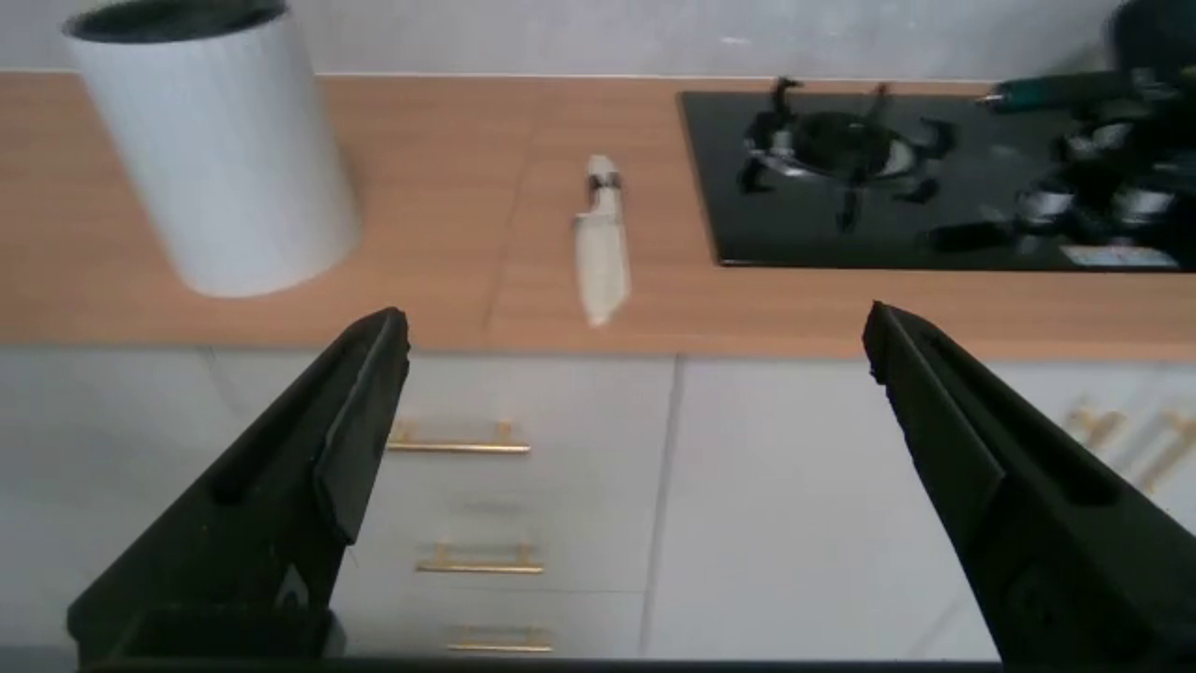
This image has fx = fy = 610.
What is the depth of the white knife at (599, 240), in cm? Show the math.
Physical span ≈ 4.5 cm
Edge pixels: (577, 243), (625, 237)
Span in the image = √((625 − 577)² + (243 − 237)²) = 48 px
Distance from the camera = focal length × physical span ÷ span in the image = 610 × 4.5 ÷ 48 = 57.2 cm
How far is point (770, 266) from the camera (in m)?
0.57
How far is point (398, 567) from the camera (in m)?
0.80
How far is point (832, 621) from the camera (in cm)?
95.7
